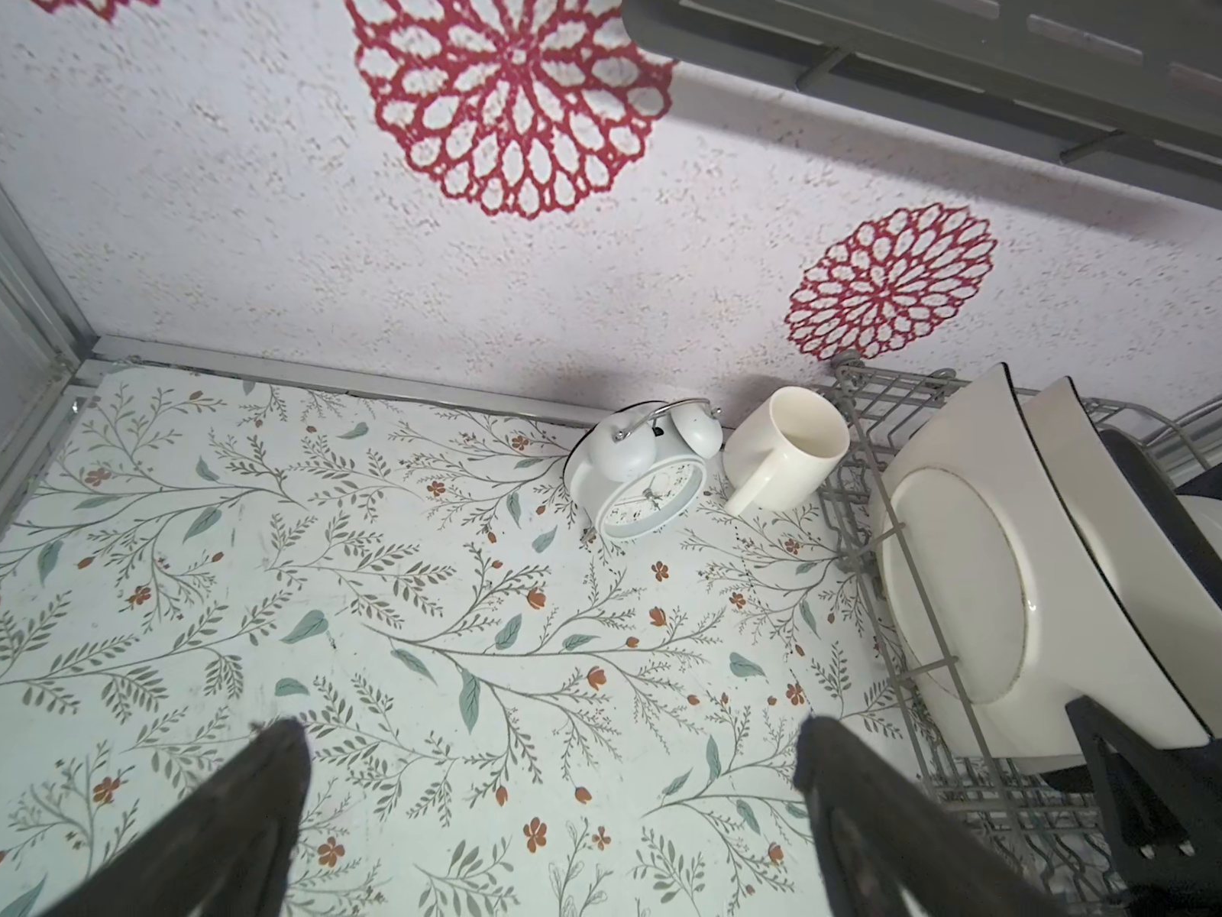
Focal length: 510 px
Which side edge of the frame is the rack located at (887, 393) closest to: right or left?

right

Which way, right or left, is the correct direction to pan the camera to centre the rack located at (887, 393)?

right

